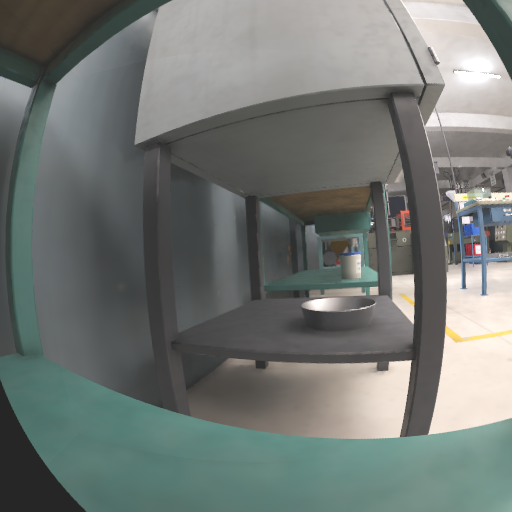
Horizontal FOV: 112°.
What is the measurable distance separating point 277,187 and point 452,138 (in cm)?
856.8

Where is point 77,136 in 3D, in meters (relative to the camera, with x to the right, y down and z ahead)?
(-0.436, -0.292, 0.490)

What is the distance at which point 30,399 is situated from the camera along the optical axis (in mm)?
162

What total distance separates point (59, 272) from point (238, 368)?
0.82 m

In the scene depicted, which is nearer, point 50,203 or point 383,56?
point 383,56

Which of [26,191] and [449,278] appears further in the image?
[449,278]

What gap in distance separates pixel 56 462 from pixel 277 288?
1.22m

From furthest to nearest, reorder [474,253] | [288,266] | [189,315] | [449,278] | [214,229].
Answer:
[474,253], [449,278], [288,266], [214,229], [189,315]

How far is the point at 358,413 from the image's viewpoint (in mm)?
616

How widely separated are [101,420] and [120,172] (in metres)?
0.65

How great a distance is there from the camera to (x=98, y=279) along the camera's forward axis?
0.56m

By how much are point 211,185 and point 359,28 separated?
2.963ft

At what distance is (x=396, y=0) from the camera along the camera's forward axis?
0.29 meters

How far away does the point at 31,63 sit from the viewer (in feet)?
0.81

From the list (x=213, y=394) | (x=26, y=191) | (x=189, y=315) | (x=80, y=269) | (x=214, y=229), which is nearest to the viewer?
(x=26, y=191)

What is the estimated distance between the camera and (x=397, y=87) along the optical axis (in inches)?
12.65

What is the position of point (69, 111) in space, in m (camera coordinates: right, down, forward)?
(-0.453, -0.351, 0.455)

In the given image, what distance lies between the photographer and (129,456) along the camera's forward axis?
12.3cm

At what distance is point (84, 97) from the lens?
0.49 metres

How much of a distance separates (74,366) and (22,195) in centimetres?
38.8

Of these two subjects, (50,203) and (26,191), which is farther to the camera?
(50,203)

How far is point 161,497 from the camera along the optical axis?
92mm

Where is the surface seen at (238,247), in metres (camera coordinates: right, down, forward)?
(-0.092, -0.045, 1.377)
